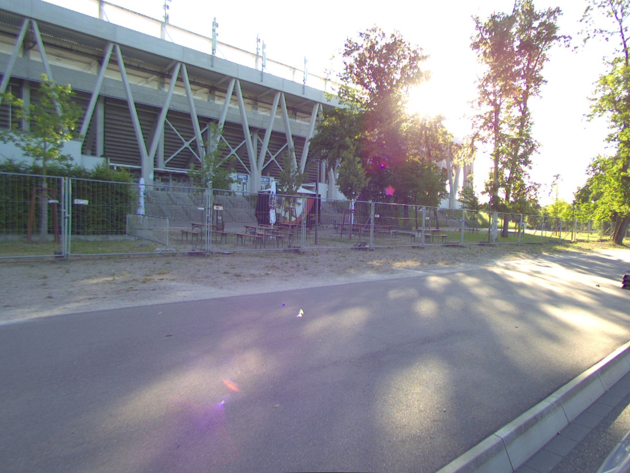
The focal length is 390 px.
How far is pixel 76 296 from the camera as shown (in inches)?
238

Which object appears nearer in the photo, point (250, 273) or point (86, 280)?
point (86, 280)

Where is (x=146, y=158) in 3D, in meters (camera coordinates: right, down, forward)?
(-21.46, -9.58, 50.81)

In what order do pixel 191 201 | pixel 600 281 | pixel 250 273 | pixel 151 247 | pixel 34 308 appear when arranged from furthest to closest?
pixel 191 201
pixel 151 247
pixel 600 281
pixel 250 273
pixel 34 308

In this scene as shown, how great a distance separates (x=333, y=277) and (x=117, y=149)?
219 ft

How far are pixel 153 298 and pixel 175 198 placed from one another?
148ft

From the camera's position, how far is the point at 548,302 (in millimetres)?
6862

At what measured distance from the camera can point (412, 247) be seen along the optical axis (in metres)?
17.6

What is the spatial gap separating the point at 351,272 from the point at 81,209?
11605 millimetres

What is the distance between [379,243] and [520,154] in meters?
20.8

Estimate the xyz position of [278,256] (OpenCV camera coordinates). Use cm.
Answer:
(-113, 60, 1234)

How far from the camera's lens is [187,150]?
7033 centimetres

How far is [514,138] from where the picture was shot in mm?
28986

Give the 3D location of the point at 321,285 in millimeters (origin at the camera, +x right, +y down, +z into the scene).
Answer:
(137, 943, 7903)

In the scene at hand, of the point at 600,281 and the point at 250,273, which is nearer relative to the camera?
the point at 250,273

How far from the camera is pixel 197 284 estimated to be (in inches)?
292

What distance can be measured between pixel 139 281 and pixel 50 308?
199 centimetres

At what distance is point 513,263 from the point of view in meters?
13.6

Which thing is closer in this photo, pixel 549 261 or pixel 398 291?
pixel 398 291

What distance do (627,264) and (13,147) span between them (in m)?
23.5

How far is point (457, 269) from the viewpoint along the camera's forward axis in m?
11.3

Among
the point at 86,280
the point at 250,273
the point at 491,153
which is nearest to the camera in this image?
the point at 86,280

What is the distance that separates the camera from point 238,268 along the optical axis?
942 cm
